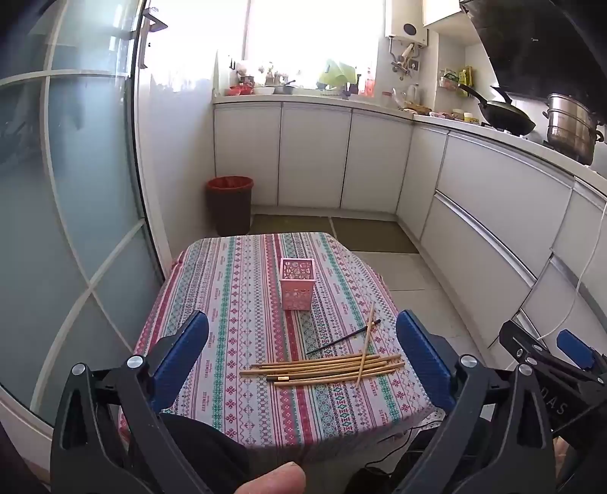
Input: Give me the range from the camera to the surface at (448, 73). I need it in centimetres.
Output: It's about 105.5 centimetres away.
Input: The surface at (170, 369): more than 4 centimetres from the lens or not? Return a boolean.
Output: true
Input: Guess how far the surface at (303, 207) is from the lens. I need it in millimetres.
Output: I'd estimate 1512 millimetres.
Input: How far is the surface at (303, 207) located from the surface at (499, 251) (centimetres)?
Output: My estimate is 116.8 centimetres.
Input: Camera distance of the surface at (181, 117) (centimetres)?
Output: Looks like 76.1 centimetres.
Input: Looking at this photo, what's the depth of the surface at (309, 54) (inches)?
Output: Estimated at 55.0 inches.
